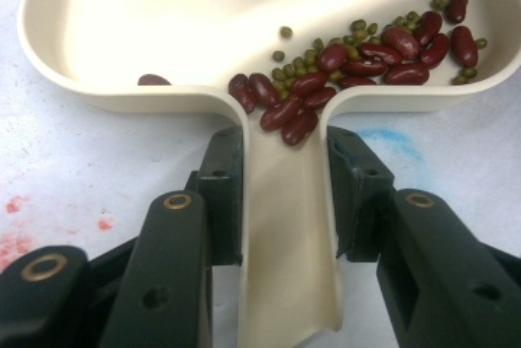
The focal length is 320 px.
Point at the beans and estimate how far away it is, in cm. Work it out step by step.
Pixel: (336, 65)
Edges: (320, 69), (342, 47)
Size in the image = √((342 − 320)² + (69 − 47)²) = 31 px
Physical size ≈ 1.1 cm
Distance = focal length × physical size ÷ size in the image = 320 × 1.1 ÷ 31 = 11.4 cm
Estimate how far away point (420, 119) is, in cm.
12.3
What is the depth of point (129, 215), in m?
0.111
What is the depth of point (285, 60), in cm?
11.5
